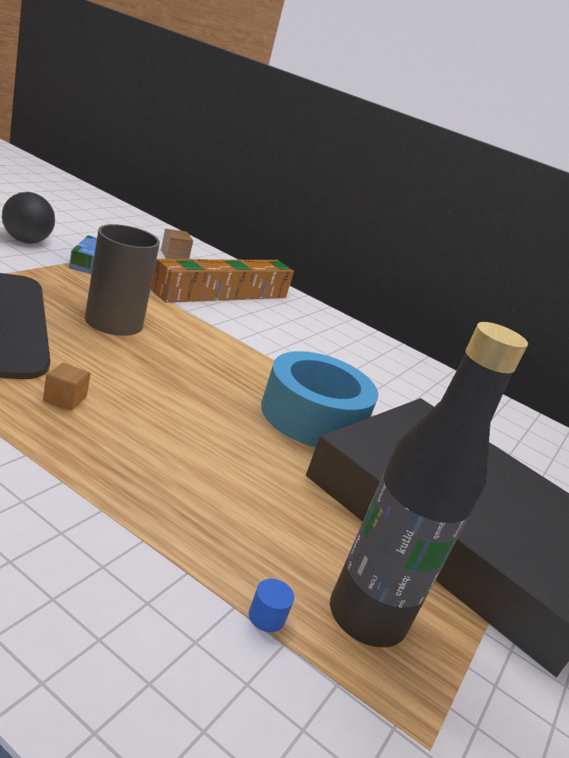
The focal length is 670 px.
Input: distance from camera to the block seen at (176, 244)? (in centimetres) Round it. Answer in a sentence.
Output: The camera sees the block seen at (176, 244) at a depth of 99 centimetres.
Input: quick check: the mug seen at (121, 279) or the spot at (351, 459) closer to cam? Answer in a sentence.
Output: Of the mug seen at (121, 279) and the spot at (351, 459), the camera is closer to the spot at (351, 459).
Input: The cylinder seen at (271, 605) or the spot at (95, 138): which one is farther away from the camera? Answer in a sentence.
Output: Looking at the cylinder seen at (271, 605) and the spot at (95, 138), the one further back is the spot at (95, 138).
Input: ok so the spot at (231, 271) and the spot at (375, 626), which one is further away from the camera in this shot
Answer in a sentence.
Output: Comparing the spot at (231, 271) with the spot at (375, 626), the object at greater depth is the spot at (231, 271).
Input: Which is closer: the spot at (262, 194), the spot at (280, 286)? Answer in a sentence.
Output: Of the spot at (280, 286) and the spot at (262, 194), the one nearer the lens is the spot at (280, 286).
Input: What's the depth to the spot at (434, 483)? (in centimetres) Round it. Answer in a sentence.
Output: The spot at (434, 483) has a depth from the camera of 40 centimetres.
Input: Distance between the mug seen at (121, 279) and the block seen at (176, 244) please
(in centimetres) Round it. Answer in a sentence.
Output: Between the mug seen at (121, 279) and the block seen at (176, 244), the distance is 29 centimetres.
